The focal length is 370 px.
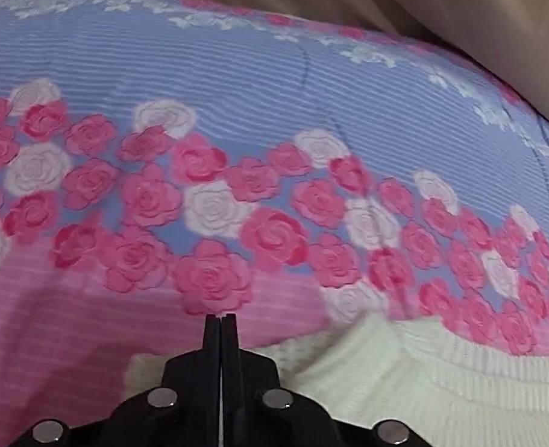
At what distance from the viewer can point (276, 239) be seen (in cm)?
18.8

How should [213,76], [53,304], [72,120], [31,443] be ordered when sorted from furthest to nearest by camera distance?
[213,76] > [72,120] > [53,304] > [31,443]

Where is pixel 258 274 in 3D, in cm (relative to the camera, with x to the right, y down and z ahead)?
(-0.7, 2.4, 17.3)

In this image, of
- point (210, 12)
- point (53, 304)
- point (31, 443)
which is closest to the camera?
point (31, 443)

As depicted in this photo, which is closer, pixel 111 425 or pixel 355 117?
pixel 111 425

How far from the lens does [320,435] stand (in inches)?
2.65

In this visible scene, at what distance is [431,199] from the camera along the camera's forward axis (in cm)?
24.5

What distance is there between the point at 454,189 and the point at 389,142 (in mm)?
62

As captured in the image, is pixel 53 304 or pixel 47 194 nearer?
pixel 53 304

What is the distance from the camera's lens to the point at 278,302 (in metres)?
0.168

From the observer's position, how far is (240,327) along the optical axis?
155 mm

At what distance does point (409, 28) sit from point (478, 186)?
0.270 metres

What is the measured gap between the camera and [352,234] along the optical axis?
0.678 feet

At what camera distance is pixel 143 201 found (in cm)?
17.5

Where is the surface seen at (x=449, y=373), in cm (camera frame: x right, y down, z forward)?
(9.4, 7.6, 16.7)

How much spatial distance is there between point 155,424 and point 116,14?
1.043 feet

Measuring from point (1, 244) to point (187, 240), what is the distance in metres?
0.092

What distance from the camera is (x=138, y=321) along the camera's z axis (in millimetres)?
141

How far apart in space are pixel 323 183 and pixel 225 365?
14.7 centimetres

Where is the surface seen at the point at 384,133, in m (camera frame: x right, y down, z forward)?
(0.085, -0.068, 0.269)

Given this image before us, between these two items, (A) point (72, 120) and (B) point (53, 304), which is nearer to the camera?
(B) point (53, 304)

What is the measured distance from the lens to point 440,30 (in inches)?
15.67

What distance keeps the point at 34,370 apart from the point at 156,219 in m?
0.090
